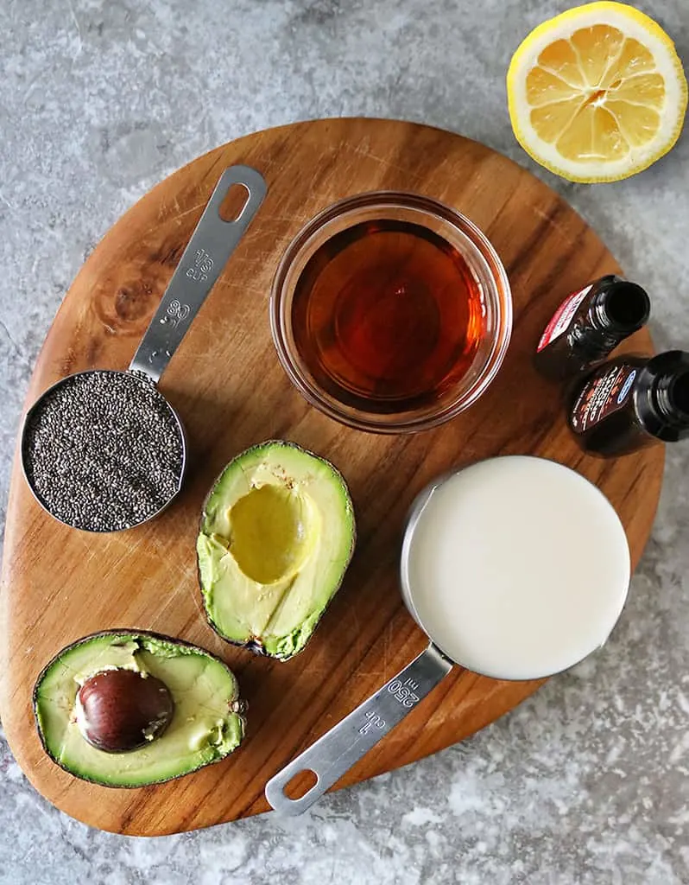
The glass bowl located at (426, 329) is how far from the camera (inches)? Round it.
Roughly 21 in.
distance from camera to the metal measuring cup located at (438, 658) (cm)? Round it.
The camera is 54 cm from the metal measuring cup located at (438, 658).
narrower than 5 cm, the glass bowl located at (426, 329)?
No
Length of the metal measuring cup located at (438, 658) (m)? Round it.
Estimated 0.18 m.
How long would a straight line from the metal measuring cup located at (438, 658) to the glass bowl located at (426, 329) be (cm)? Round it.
It's about 13 cm.
